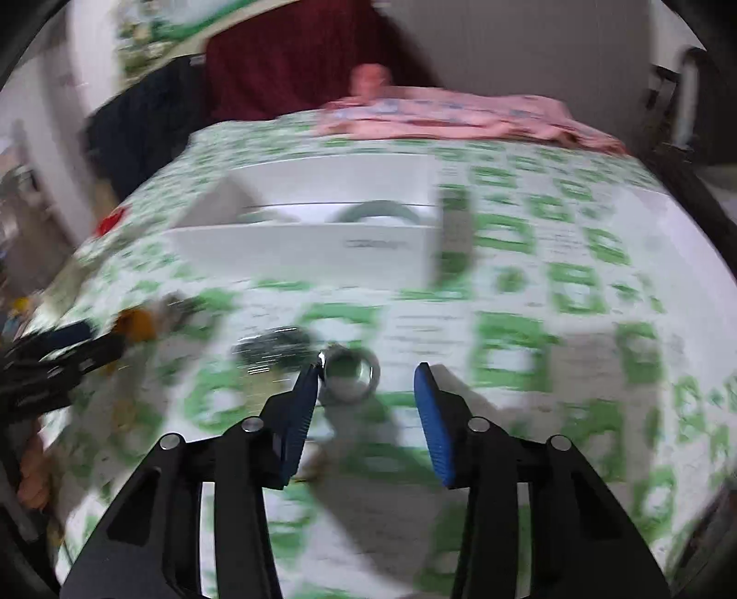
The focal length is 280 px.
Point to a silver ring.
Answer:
[353, 369]

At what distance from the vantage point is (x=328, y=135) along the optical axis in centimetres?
35.6

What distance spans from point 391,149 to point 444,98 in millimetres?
367

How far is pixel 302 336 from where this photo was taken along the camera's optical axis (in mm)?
148

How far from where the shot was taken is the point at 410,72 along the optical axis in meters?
0.52

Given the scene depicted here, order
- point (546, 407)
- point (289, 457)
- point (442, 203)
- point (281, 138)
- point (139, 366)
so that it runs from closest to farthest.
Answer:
point (289, 457)
point (546, 407)
point (139, 366)
point (442, 203)
point (281, 138)

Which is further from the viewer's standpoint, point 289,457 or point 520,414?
point 520,414

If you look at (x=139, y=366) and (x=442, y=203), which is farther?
(x=442, y=203)

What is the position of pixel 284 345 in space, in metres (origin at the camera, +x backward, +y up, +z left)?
(-0.140, -0.022, 0.042)

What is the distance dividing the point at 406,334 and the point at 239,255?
0.378ft

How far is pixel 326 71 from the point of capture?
0.42 meters

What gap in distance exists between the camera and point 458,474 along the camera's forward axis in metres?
0.06

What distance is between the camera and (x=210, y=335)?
15.6 centimetres

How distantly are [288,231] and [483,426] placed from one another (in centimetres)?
12.8

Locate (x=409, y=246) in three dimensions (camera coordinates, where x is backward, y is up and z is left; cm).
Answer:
(-13.6, 2.7, -2.1)

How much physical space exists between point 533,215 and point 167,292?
0.30 meters

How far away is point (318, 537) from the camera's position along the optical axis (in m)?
0.08

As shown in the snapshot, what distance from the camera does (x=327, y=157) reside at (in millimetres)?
199
